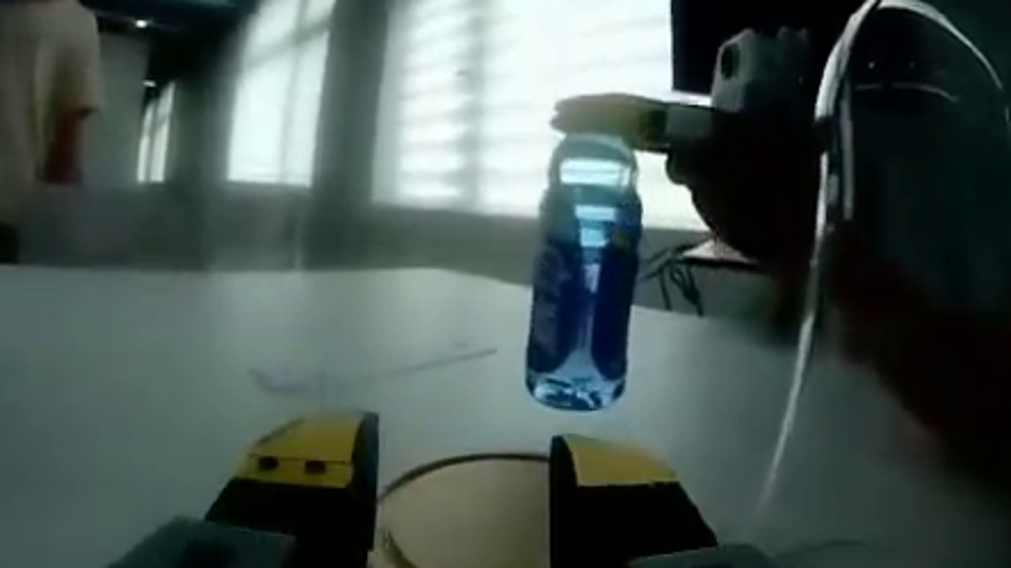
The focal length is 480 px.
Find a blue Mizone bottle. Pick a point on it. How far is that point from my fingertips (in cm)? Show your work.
Where the fingertips would meet: pixel (465, 400), depth ≈ 12.4 cm
Blue Mizone bottle: pixel (585, 272), depth ≈ 28.5 cm
Ahead = object depth - fingertip depth = 28.5 - 12.4 = 16.1 cm
Right of the fingertips ≈ 7.0 cm
Down from the fingertips ≈ -1.6 cm
Total distance = √(ahead² + right² + down²) = √(16.1² + 7.0² + (-1.6)²) = 17.6 cm
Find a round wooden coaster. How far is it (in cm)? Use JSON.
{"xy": [457, 557], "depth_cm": 18.5}
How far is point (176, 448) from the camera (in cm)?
25.1
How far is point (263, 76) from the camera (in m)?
3.723
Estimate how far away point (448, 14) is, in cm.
213.7
